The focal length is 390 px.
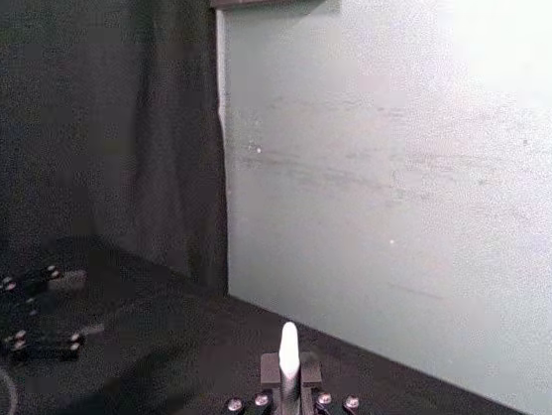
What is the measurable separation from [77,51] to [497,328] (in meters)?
0.921

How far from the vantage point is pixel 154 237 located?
36.25 inches

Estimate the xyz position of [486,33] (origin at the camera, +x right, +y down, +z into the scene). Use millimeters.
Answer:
(318, -263, 606)

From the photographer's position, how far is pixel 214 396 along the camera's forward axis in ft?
1.352

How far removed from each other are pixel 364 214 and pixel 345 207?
4.2 cm

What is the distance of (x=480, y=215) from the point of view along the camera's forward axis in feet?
2.186

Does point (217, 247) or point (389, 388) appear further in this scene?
point (217, 247)

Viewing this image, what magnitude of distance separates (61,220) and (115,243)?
4.93 inches

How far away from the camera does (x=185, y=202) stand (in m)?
0.927

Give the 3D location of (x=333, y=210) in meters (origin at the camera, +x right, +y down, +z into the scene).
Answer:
(0.119, 0.008, 0.816)

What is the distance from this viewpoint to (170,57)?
2.701ft

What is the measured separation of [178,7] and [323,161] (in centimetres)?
43.3

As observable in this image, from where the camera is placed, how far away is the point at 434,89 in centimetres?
66.1

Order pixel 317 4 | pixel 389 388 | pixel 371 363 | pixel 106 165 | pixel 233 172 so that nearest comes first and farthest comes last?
1. pixel 389 388
2. pixel 371 363
3. pixel 317 4
4. pixel 106 165
5. pixel 233 172

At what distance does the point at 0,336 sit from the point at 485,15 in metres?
0.731

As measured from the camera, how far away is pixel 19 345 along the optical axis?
312 millimetres

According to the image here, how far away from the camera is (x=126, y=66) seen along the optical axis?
2.581ft

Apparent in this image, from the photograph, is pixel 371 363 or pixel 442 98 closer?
pixel 371 363

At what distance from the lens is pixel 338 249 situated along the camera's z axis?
0.830 metres

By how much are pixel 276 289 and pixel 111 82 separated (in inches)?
23.09

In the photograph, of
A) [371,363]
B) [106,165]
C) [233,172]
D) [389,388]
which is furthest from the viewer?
[233,172]

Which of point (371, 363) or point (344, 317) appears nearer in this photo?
point (371, 363)

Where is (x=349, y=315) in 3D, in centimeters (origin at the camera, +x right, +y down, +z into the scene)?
(16.0, 23.5, 85.1)
